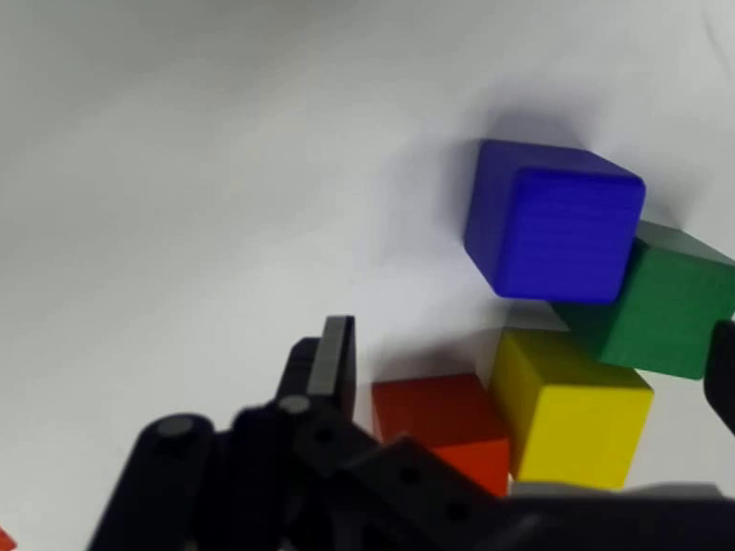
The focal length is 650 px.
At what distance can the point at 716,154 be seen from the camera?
10.87 inches

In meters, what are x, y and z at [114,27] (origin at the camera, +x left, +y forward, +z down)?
(0.089, 0.231, -0.087)

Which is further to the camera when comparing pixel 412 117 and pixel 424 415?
pixel 424 415

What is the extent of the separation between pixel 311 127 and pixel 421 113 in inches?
1.73

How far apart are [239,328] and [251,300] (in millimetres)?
14

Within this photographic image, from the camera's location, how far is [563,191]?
0.716ft

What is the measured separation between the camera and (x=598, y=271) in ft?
0.764

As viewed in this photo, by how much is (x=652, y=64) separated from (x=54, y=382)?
0.281m

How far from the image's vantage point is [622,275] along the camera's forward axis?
237 millimetres

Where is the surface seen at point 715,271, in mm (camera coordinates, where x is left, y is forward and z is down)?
(-131, 237, -2)

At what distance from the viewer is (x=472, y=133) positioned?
0.260 m

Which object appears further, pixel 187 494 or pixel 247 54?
pixel 247 54

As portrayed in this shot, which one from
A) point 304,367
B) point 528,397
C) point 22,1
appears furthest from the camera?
point 528,397

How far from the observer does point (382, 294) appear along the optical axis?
0.283 meters

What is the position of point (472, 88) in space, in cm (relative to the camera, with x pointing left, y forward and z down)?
(-4.2, 25.3, -7.4)

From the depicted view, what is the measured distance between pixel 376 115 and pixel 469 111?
0.123 feet

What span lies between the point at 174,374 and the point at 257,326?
42 mm

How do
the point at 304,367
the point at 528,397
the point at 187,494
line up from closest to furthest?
1. the point at 187,494
2. the point at 304,367
3. the point at 528,397

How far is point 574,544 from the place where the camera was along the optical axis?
0.076m

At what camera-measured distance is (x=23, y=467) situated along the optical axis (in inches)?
11.62

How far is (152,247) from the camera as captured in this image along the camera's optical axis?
0.864 ft

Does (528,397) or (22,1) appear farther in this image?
(528,397)

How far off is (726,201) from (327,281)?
184mm
